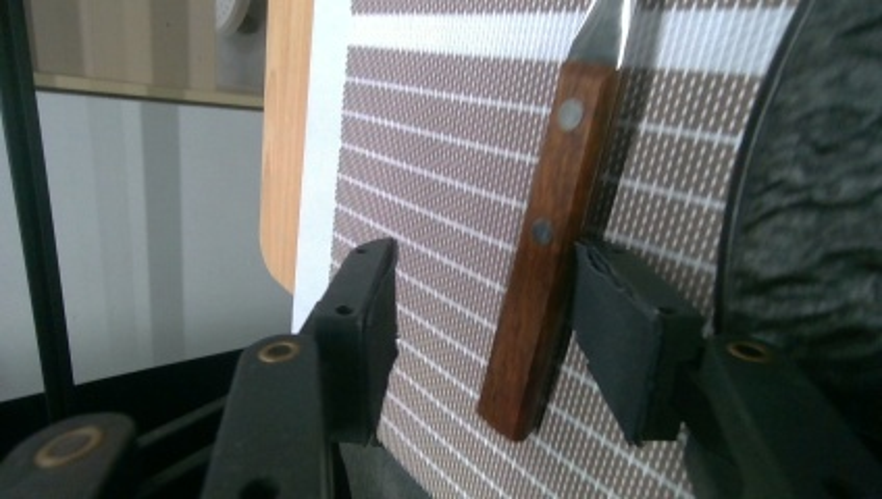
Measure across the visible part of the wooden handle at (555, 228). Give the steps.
Actual size: about 9.7 cm
Edge pixels: (505, 435), (596, 66)
Size in pixels = sqrt((596 - 505)^2 + (435 - 66)^2) = 380 px
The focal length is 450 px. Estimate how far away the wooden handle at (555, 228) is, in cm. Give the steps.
Distance from the camera = focal length * actual size / size in pixels = 450 * 9.7 / 380 = 11.5 cm
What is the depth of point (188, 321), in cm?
114.3
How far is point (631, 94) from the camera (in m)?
0.099
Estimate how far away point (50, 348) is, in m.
0.753
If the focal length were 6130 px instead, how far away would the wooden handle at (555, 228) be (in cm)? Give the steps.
Distance from the camera = focal length * actual size / size in pixels = 6130 * 9.7 / 380 = 156.5 cm
